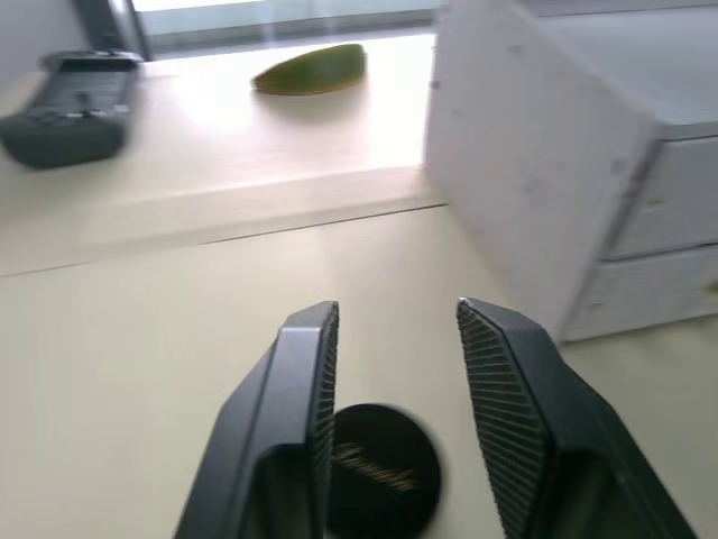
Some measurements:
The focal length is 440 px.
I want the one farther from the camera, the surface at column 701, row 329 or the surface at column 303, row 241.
The surface at column 303, row 241.
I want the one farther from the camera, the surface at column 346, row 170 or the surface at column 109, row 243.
The surface at column 346, row 170.
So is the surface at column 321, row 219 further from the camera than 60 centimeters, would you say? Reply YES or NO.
NO.
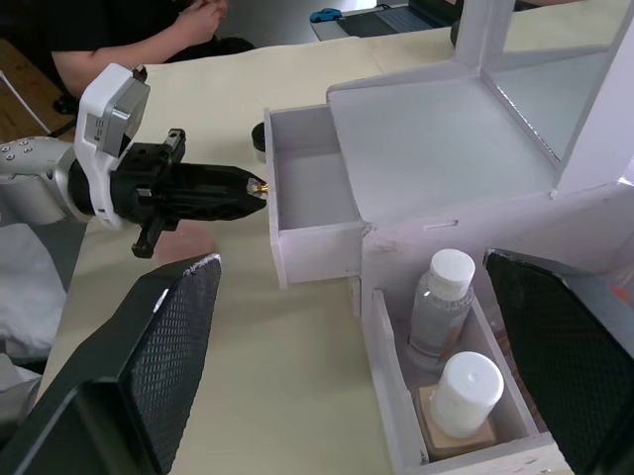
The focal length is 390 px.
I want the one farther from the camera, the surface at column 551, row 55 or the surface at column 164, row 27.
The surface at column 164, row 27.
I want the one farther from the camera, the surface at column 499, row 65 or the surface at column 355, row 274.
The surface at column 499, row 65.
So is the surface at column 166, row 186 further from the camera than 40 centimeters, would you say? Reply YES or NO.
NO.
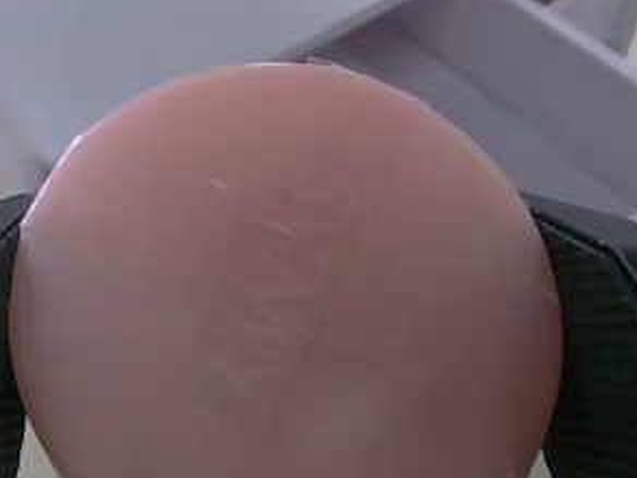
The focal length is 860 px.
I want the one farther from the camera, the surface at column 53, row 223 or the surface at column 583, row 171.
The surface at column 583, row 171.
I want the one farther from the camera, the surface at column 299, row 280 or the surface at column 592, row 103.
The surface at column 592, row 103.
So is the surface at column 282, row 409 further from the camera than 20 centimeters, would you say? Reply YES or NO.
NO.
